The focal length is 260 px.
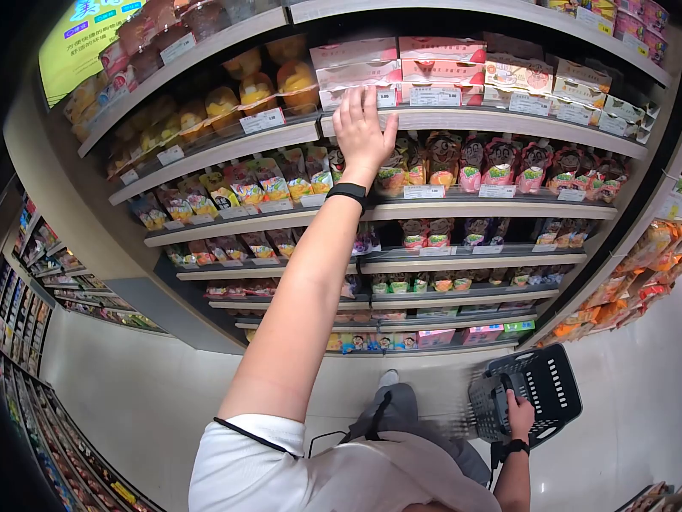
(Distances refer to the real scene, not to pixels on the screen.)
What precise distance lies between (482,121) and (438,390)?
1377mm

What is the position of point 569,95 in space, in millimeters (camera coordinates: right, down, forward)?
(431, -330, 292)

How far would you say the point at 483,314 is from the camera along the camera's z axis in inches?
39.97

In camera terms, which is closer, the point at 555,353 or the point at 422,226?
the point at 422,226

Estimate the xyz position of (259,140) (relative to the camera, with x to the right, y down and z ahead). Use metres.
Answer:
(-0.167, -0.225, 0.466)

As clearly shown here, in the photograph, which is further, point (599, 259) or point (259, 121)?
point (599, 259)

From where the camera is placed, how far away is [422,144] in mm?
510

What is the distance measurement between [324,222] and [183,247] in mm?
790

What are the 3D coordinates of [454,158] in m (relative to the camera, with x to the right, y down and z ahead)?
(0.247, -0.220, 0.517)

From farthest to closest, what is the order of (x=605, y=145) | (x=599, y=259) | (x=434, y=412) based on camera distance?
(x=434, y=412) → (x=599, y=259) → (x=605, y=145)

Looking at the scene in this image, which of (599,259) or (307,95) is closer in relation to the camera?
(307,95)

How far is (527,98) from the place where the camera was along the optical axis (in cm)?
32.5

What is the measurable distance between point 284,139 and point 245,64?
184mm

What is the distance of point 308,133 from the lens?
447mm

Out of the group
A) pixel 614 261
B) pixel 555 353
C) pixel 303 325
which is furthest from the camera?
pixel 555 353

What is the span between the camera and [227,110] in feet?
1.494

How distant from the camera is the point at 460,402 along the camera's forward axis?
3.772 ft

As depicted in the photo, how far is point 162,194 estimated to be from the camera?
0.659 metres

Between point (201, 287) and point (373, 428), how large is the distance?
95.3cm

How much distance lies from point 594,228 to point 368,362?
124.4cm

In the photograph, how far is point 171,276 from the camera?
92.7 cm

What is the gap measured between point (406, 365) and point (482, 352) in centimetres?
46.1

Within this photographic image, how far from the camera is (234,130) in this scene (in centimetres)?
48.5
